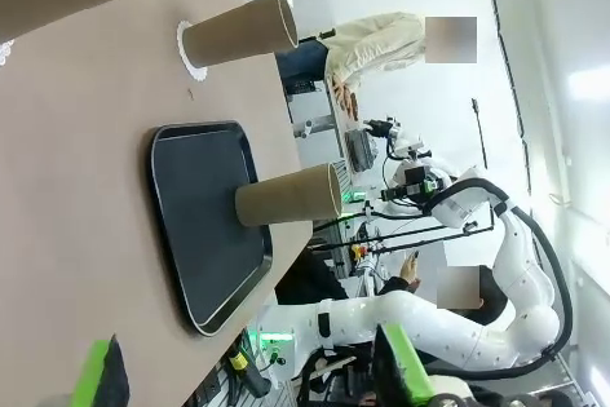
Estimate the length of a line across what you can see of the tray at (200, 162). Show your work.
Actual size ≈ 26.2 cm
Edge pixels: (189, 124), (234, 310)
Size in pixels = √((234 − 189)² + (310 − 124)²) = 191 px
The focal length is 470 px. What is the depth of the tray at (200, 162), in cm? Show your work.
Distance from the camera = focal length × actual size ÷ size in pixels = 470 × 26.2 ÷ 191 = 64.5 cm
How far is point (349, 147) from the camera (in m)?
2.480
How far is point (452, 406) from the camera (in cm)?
9.0
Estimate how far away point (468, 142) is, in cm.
327.5
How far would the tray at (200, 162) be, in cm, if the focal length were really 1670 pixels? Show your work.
Distance from the camera = focal length × actual size ÷ size in pixels = 1670 × 26.2 ÷ 191 = 229.1 cm
